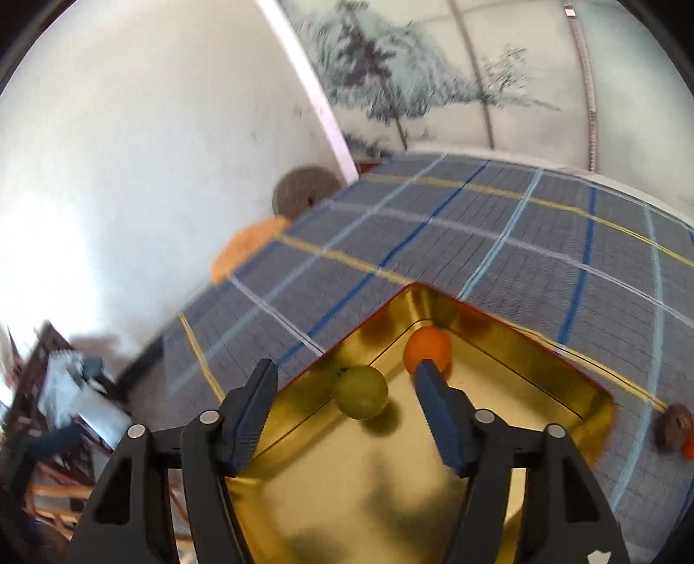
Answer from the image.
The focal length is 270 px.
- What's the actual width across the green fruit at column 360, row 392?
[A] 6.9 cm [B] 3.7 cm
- [B] 3.7 cm
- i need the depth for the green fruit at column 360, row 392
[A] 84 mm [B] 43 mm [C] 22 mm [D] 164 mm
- [D] 164 mm
